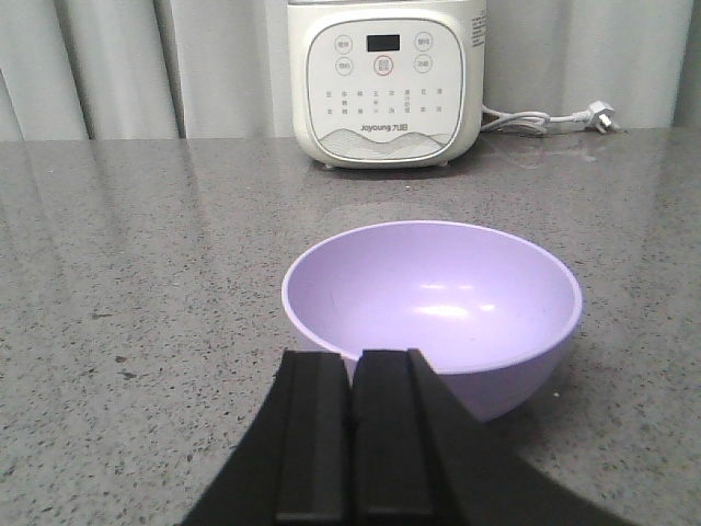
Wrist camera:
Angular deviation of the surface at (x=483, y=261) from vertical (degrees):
19
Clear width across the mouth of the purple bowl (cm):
13
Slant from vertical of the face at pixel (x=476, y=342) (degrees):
71
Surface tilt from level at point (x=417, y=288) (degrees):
49
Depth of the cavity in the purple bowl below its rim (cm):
5
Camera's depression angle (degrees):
28
